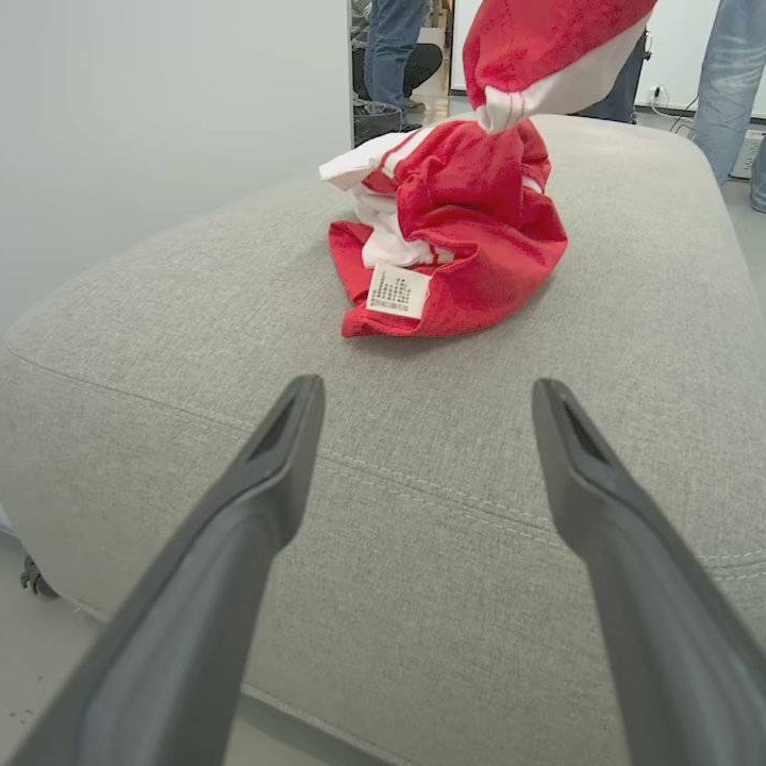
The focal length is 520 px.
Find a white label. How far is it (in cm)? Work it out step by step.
Location: (399, 288)
Endpoints: (371, 285), (425, 299)
Size in the image = √((425 - 371)² + (299 - 285)²) = 56 px
True size ≈ 3.0 cm
Distance = focal length · true size / size in the image = 520 · 3.0 / 56 = 27.9 cm
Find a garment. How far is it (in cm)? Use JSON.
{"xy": [466, 177], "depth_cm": 33.2}
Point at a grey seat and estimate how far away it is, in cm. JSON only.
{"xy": [428, 650], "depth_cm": 25.0}
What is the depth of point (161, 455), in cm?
28.4
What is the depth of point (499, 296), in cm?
29.7
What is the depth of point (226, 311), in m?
0.330
